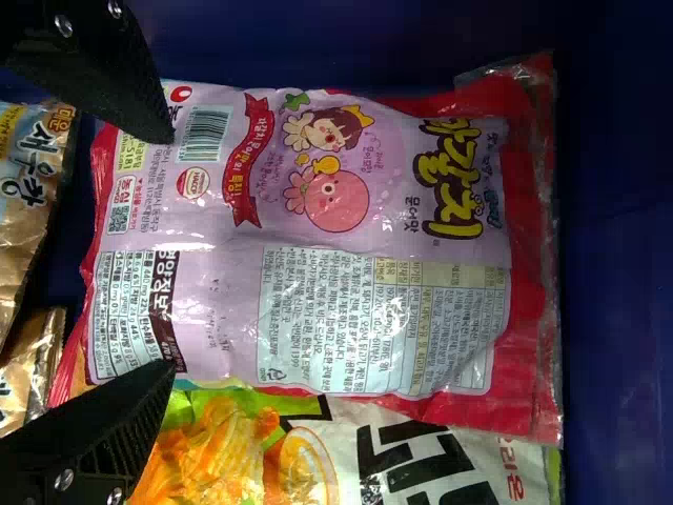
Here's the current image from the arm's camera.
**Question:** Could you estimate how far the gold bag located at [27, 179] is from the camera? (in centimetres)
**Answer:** 22.6cm

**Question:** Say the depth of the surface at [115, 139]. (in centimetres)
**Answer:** 19.5cm

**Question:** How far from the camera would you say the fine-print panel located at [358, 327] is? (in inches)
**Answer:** 6.5in

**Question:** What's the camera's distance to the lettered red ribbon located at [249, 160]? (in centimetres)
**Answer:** 17.6cm

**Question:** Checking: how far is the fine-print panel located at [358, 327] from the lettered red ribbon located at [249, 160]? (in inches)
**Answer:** 3.3in

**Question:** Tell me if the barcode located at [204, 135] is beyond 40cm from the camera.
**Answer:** no

